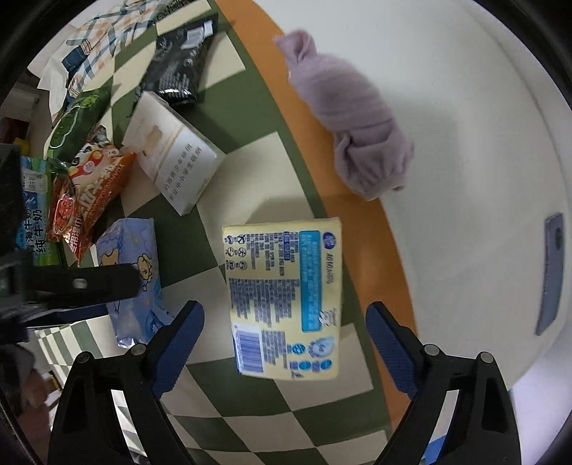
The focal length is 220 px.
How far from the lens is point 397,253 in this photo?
0.153 meters

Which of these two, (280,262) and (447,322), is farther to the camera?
(447,322)

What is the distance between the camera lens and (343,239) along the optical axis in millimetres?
158

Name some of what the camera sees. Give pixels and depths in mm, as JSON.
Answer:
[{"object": "yellow tissue pack", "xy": [284, 300], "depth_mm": 112}, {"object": "checkered cloth", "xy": [272, 168], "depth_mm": 160}]

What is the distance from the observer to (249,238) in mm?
115

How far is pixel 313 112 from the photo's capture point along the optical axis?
0.452ft

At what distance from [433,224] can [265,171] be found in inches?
5.49

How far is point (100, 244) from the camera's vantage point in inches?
5.21

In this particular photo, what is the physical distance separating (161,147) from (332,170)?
0.137 m

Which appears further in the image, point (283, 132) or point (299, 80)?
point (283, 132)

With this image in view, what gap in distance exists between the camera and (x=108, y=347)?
20.6cm

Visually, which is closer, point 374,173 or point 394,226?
point 374,173

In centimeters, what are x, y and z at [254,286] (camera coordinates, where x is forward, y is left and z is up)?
(11.5, 1.5, -2.4)

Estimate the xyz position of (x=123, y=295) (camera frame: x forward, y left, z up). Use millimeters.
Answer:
(112, 102, -34)

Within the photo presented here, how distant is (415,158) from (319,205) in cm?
9.0

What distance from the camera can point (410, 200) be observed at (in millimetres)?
149

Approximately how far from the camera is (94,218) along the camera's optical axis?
0.474 ft

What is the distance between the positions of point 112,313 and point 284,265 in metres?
0.146
